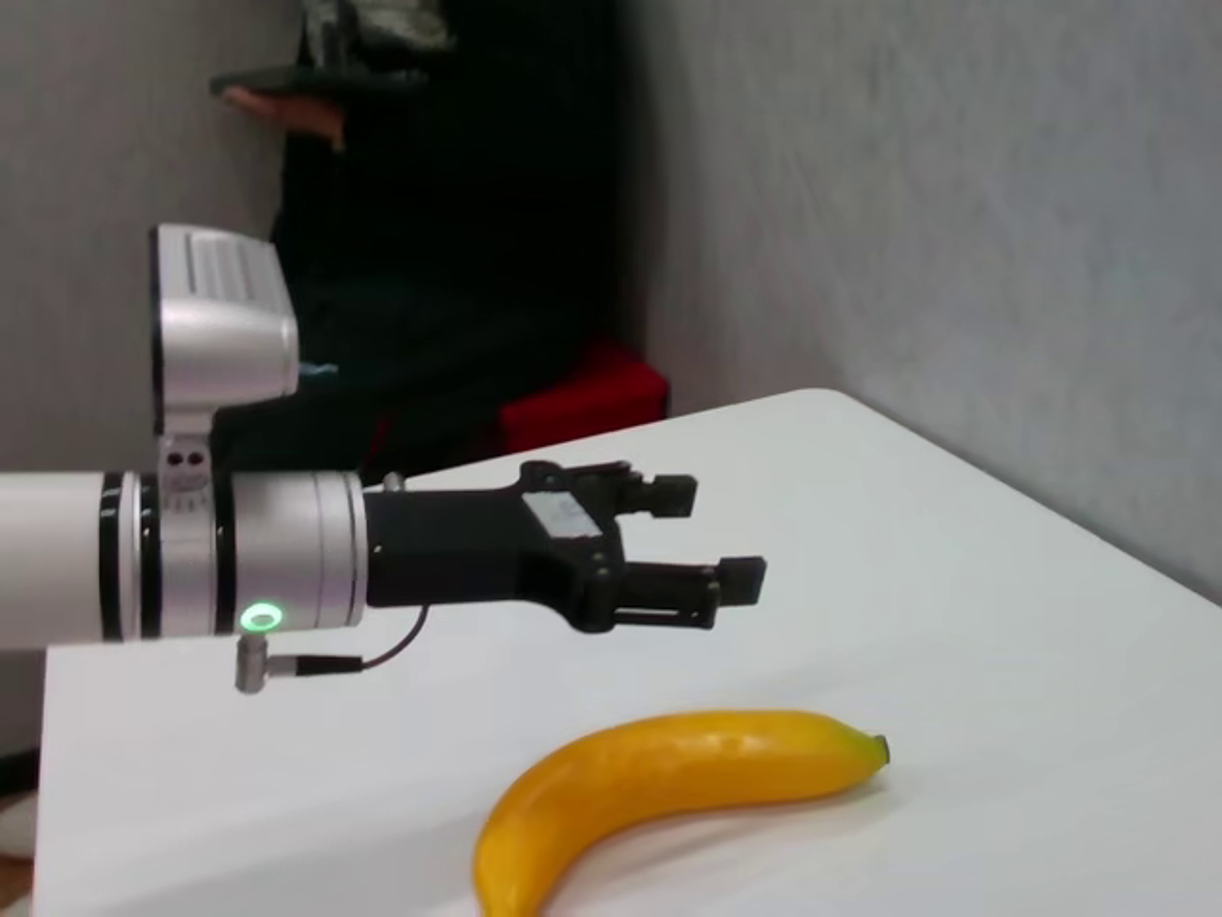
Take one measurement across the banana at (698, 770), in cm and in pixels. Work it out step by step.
Actual size ≈ 17.0 cm
Edge pixels: (472, 861), (831, 718)
Size in the image = √((831 − 472)² + (861 − 718)²) = 386 px
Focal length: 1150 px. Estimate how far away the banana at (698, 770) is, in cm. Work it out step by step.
Distance from the camera = focal length × actual size / size in the image = 1150 × 17.0 / 386 = 50.6 cm
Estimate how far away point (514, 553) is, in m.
0.405
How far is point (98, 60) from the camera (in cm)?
119.5
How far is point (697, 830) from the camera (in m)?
0.514
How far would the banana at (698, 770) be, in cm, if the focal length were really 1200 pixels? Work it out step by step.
Distance from the camera = focal length × actual size / size in the image = 1200 × 17.0 / 386 = 52.8 cm
